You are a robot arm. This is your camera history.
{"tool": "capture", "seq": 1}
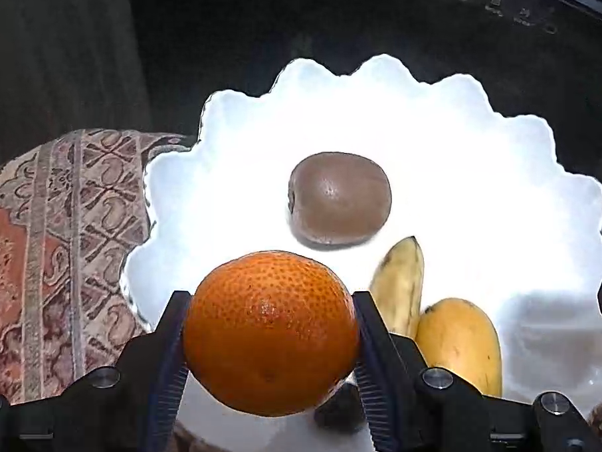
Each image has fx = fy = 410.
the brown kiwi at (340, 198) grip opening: 0.060 m.
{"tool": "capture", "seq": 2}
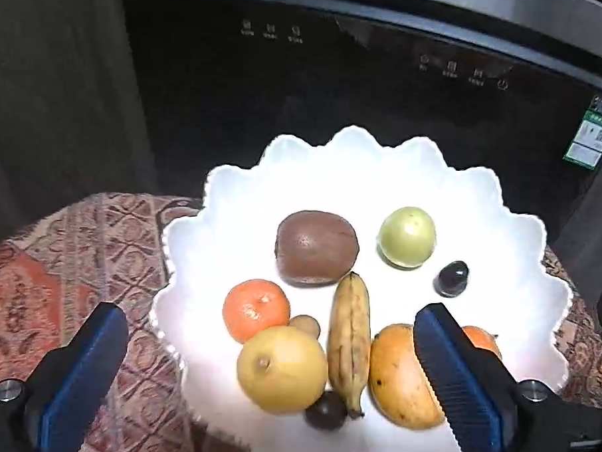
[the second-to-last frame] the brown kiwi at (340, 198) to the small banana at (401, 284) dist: 0.058 m.
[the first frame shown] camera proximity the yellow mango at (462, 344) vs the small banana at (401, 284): The yellow mango.
